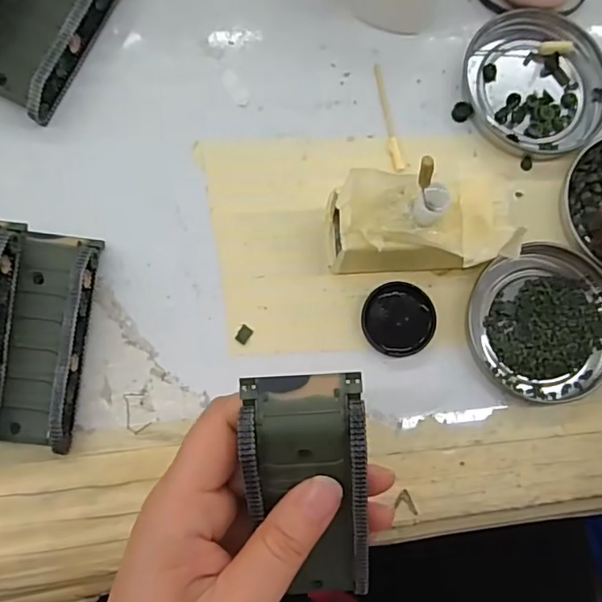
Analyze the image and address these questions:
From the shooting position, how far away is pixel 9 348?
24.5cm

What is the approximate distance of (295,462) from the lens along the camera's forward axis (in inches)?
7.44

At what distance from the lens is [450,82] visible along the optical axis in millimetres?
310

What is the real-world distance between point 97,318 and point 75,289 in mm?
21

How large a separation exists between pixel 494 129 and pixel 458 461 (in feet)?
0.569

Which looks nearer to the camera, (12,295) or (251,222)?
(12,295)

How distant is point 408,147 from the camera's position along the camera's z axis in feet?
0.975

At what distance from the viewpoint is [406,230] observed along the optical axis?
24.9 centimetres

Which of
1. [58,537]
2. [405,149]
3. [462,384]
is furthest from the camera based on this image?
[405,149]

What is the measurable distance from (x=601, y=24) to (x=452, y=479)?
0.280m

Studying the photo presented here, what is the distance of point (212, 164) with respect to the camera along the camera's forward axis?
0.289 metres

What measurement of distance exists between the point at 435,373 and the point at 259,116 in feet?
0.513

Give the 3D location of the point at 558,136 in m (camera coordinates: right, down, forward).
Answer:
(0.138, -0.085, 0.305)

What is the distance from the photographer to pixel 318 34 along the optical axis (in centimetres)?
31.2

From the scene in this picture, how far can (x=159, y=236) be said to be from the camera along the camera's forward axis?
278 mm

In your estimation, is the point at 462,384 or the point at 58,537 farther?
the point at 462,384

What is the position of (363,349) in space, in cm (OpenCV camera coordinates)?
(3.1, 2.5, 26.8)

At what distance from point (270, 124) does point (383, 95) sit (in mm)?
61

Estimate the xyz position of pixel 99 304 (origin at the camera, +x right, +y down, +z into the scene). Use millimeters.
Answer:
(-93, 4, 265)

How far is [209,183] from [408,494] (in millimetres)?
179

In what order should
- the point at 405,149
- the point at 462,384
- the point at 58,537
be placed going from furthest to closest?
the point at 405,149
the point at 462,384
the point at 58,537

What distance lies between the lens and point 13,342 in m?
0.246

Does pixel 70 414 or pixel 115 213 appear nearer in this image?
pixel 70 414
